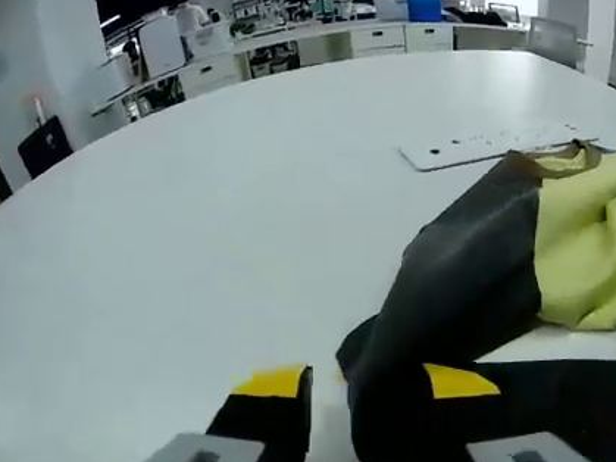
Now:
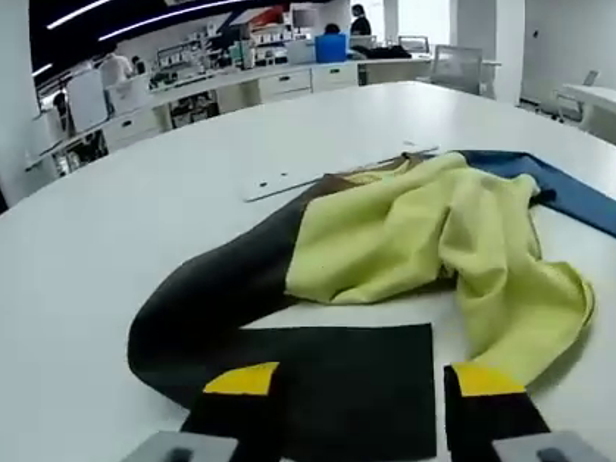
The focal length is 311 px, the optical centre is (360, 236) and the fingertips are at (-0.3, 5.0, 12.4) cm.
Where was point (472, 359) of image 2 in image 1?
out of view
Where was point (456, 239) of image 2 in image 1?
out of view
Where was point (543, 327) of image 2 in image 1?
out of view
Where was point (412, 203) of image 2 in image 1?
out of view
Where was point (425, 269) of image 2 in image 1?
out of view
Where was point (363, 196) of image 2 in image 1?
[582, 196]
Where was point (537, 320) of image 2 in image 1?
out of view
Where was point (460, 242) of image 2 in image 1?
out of view
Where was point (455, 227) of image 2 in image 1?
out of view
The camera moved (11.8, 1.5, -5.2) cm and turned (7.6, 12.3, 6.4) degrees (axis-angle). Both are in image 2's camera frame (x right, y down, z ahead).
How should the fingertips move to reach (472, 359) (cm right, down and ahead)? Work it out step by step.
In image 1: out of view, so can't triangulate
Estimated depth ≈ 16.0 cm
Right of the camera ≈ 6.4 cm
Down from the camera ≈ 7.1 cm
From the fingertips = (right, down, depth) - fingertips = (6.4, 7.1, 16.0) - (-0.3, 5.0, 12.4) = (6.7, 2.1, 3.6) cm
Between the fingers? no
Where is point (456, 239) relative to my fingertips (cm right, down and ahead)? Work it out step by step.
In image 1: out of view, so can't triangulate
Estimated depth ≈ 17.7 cm
Right of the camera = (x - centre x) * depth / focal length = (456 - 360) * 17.7 / 311 = 5.5 cm
Down from the camera = (y - centre y) * depth / focal length = (239 - 236) * 17.7 / 311 = 0.2 cm
From the fingertips = (right, down, depth) - fingertips = (5.5, 0.2, 17.7) - (-0.3, 5.0, 12.4) = (5.8, -4.8, 5.3) cm
Between the fingers? no
